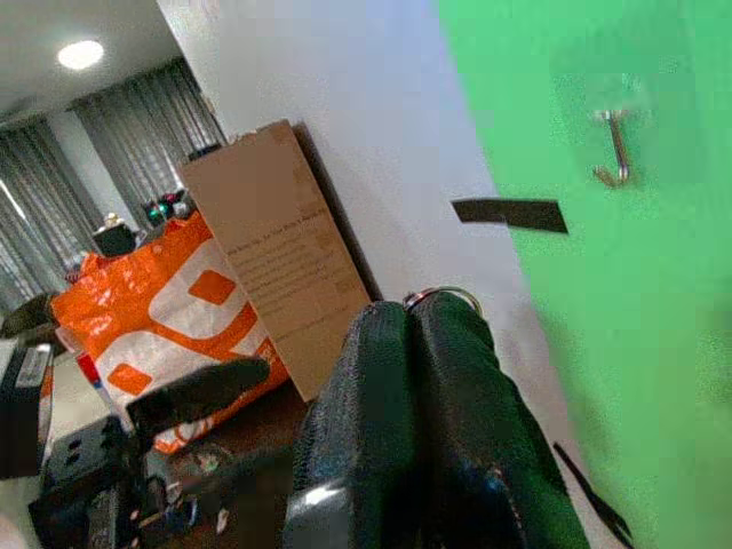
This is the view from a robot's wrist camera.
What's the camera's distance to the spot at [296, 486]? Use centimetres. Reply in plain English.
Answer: 6.1 centimetres or so.
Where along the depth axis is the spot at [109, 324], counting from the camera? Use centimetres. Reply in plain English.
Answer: That's 70.6 centimetres.
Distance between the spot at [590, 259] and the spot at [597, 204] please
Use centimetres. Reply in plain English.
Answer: Roughly 2.8 centimetres.
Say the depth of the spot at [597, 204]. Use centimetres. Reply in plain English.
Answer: Around 17.6 centimetres.
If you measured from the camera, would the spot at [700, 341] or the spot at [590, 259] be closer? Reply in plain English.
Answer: Pretty sure it's the spot at [700, 341].
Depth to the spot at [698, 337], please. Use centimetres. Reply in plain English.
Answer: Roughly 15.8 centimetres from the viewpoint.
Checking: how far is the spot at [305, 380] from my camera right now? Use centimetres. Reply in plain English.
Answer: Looks like 69.4 centimetres.
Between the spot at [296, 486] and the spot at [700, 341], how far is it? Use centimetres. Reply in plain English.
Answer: About 15.8 centimetres.
